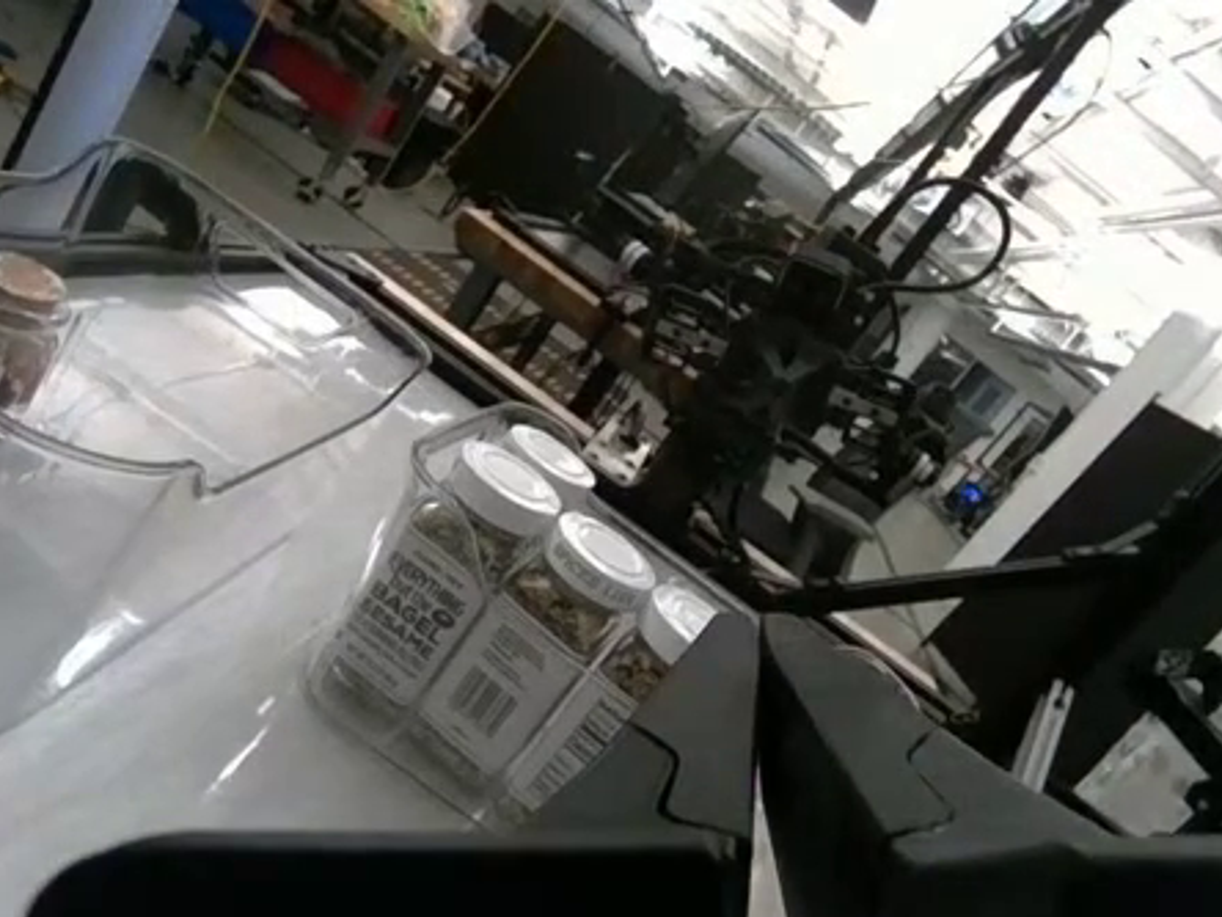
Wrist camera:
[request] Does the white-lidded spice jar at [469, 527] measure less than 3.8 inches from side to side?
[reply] yes
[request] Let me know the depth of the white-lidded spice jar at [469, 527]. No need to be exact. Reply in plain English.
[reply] The camera sees the white-lidded spice jar at [469, 527] at a depth of 13 inches.
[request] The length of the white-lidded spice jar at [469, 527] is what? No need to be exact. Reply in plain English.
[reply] The estimate for the length of the white-lidded spice jar at [469, 527] is 4 inches.
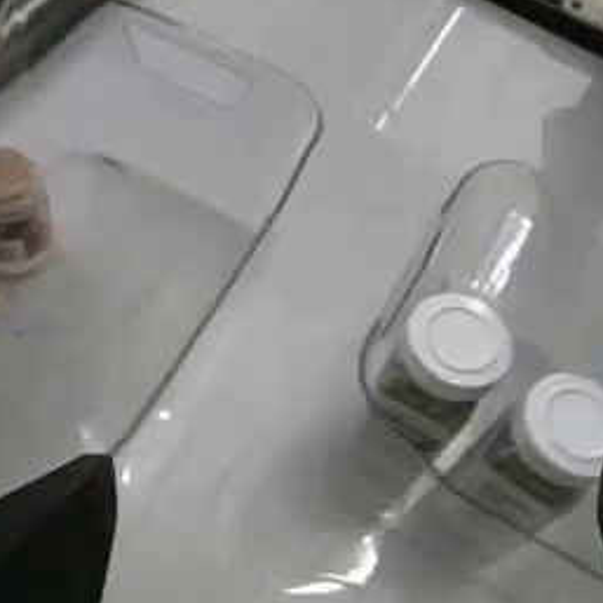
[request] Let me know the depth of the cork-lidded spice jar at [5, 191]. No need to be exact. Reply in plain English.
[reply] The camera sees the cork-lidded spice jar at [5, 191] at a depth of 15 inches.
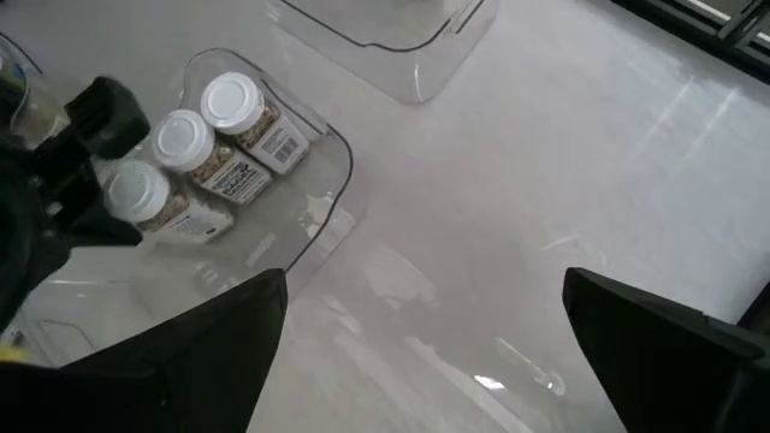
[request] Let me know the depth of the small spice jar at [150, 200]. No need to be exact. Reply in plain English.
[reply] The camera sees the small spice jar at [150, 200] at a depth of 11 inches.
